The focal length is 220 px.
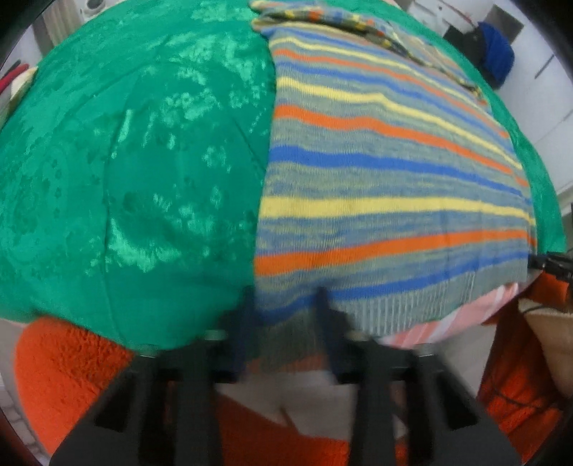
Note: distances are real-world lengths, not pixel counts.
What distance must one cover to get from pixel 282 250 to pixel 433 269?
9.0cm

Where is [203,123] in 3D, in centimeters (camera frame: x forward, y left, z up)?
(10.9, 4.6, 6.6)

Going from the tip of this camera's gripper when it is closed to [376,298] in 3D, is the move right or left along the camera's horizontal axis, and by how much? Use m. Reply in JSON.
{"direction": "right", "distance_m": 0.047}

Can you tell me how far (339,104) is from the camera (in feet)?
0.40

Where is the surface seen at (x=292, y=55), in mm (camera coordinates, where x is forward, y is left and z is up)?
(135, -7, 149)

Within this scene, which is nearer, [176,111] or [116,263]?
[116,263]

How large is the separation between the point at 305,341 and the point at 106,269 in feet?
0.35

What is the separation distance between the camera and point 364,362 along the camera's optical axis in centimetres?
6.0

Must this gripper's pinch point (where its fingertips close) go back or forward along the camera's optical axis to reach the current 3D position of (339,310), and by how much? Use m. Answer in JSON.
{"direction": "back", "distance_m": 0.030}

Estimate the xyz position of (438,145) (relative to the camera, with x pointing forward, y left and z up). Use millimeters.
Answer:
(128, -119, 71)

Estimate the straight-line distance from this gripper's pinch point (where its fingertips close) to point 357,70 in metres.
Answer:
0.18

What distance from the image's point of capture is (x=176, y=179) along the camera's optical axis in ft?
0.32

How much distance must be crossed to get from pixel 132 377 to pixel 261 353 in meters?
0.06

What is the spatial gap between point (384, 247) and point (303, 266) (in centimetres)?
4.4

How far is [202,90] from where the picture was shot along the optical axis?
0.384ft

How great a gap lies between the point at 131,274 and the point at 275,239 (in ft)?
0.23

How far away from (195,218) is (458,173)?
0.601ft

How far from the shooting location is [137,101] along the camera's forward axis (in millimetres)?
110

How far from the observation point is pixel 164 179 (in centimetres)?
9.8

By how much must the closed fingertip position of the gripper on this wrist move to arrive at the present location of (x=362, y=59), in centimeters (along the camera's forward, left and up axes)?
(1.7, -7.5, 20.2)

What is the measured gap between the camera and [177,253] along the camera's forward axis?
0.300ft

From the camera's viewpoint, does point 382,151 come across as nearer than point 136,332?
No

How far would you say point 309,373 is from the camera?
96mm

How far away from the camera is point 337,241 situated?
0.10 metres

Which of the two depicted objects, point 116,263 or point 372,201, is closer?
point 116,263
